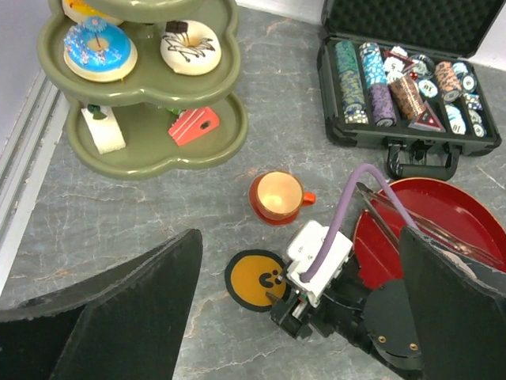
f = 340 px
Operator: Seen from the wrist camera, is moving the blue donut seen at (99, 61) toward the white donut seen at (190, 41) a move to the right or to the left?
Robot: right
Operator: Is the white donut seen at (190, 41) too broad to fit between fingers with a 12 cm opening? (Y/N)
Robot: N.
